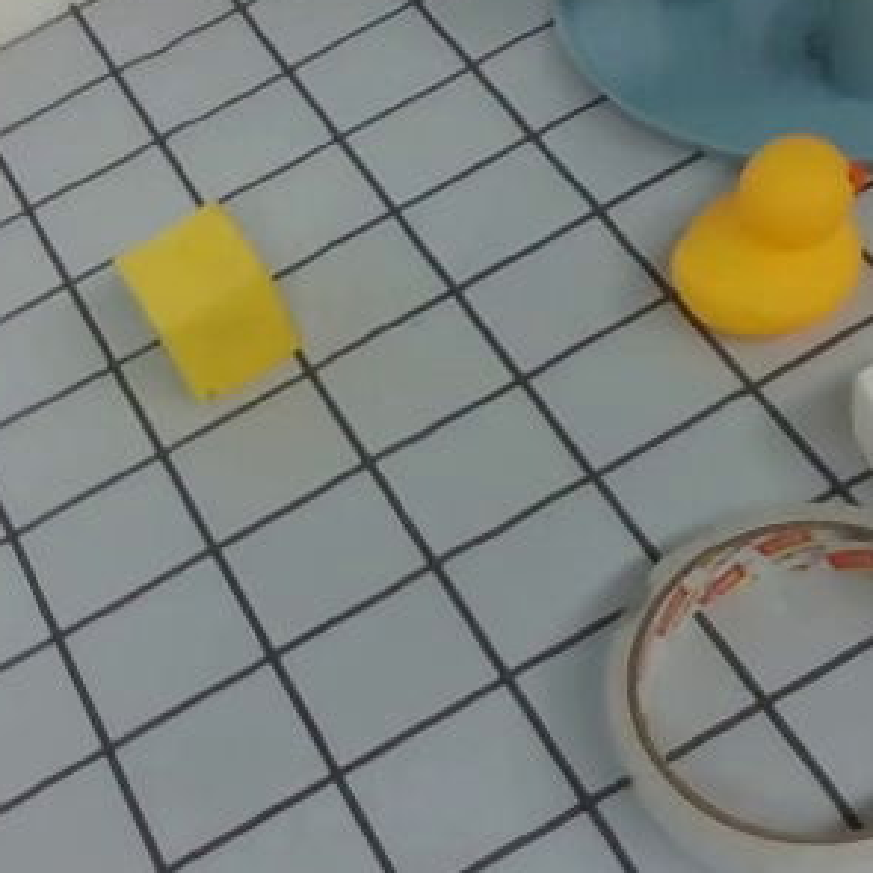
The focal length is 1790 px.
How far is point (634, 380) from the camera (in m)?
0.494
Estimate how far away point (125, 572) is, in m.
0.497
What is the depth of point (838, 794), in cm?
41.0
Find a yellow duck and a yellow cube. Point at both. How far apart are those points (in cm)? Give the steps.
Yellow duck: pixel (770, 261), depth ≈ 47.6 cm
Yellow cube: pixel (211, 300), depth ≈ 49.9 cm
Difference across the image ≈ 15.0 cm
Depth difference = 49.9 − 47.6 = 2.3 cm
Distance = √(difference across the image² + depth difference²) = √(15.0² + 2.3²) = 15.2 cm
